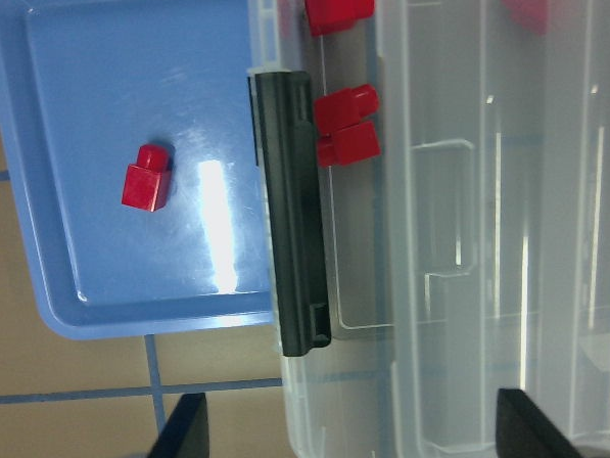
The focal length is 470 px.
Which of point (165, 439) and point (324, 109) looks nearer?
point (165, 439)

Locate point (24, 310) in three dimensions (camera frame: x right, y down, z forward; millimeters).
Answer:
(-283, 82, 481)

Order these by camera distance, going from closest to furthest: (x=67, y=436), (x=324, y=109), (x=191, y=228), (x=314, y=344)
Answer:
(x=314, y=344), (x=324, y=109), (x=191, y=228), (x=67, y=436)

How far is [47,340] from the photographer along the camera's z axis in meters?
0.489

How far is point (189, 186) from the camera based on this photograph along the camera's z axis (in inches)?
17.82

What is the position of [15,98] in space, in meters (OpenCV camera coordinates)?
(-0.251, -0.113, 0.415)

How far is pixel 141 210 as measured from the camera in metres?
0.458

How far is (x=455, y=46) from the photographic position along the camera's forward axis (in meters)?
0.424

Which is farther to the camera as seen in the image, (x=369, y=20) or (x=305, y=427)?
(x=369, y=20)

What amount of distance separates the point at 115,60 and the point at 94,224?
0.154 meters

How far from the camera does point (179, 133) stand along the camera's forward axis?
0.442m

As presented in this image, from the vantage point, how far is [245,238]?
0.463 metres

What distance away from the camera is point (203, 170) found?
0.449 m

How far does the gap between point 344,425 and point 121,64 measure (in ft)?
1.387

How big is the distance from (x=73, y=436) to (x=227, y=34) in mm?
445

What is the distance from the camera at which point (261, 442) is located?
0.514m

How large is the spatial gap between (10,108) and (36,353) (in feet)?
0.808

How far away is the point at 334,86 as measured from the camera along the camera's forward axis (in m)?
0.431

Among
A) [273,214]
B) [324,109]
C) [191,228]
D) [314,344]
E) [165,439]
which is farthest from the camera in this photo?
[191,228]

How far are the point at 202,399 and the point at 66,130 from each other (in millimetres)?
380

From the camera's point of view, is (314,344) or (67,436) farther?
(67,436)

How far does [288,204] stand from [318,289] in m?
0.059

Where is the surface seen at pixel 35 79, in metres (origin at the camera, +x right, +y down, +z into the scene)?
(-0.243, -0.135, 0.430)
